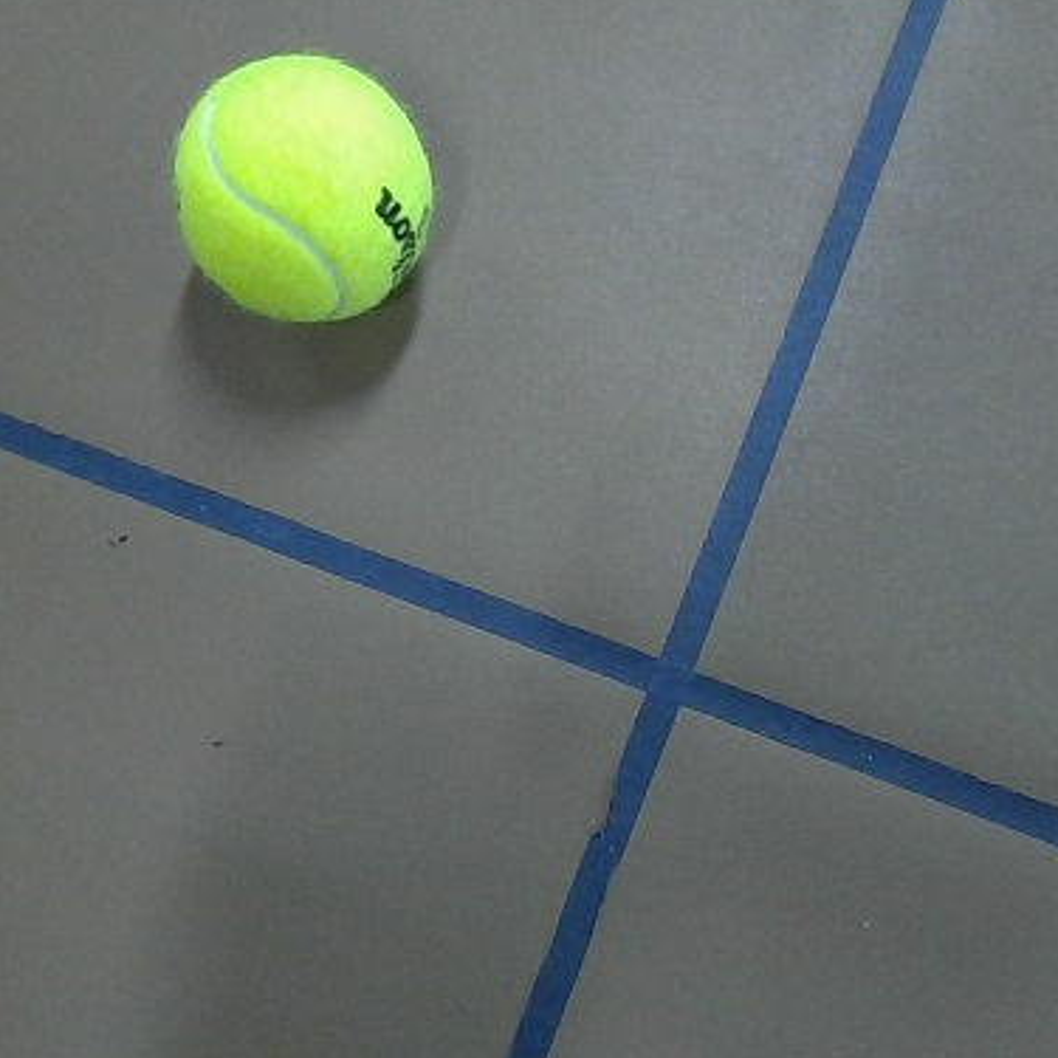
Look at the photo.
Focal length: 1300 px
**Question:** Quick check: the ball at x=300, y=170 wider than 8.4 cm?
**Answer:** No

